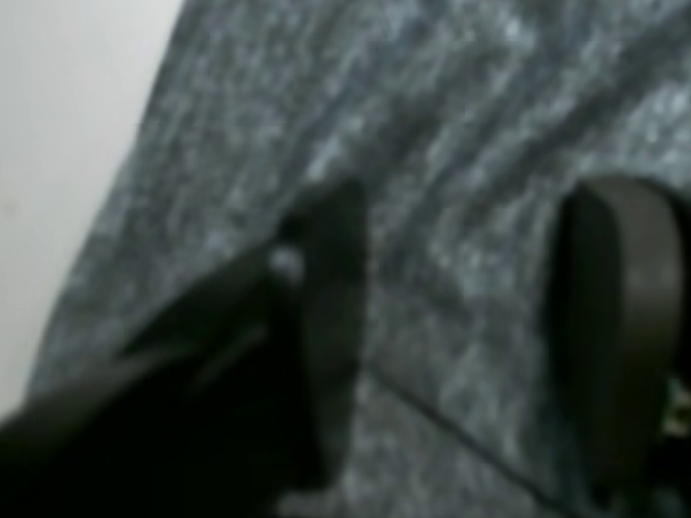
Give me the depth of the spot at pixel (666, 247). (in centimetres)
8.2 cm.
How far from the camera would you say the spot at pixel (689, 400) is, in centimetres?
8.4 cm.
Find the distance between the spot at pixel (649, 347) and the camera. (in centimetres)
8.1 cm.
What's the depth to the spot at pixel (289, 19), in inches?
4.9 in.
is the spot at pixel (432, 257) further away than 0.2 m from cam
No.
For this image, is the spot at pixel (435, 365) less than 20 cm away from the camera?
Yes.
